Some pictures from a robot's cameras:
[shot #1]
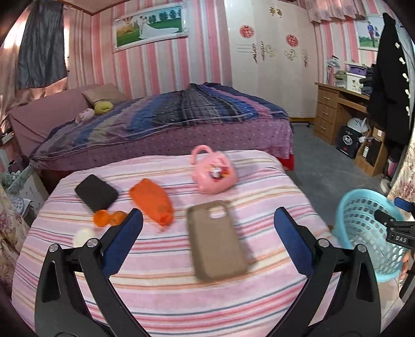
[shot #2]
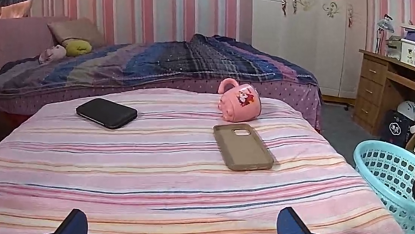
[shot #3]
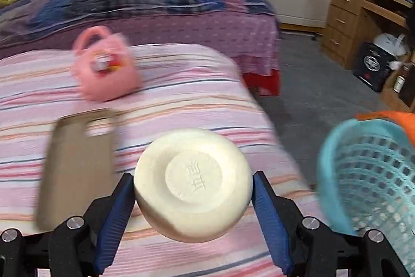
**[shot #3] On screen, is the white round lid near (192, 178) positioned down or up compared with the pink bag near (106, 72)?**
down

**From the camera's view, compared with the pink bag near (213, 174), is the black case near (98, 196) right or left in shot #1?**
left

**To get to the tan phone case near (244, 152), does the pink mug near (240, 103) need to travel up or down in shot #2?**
down

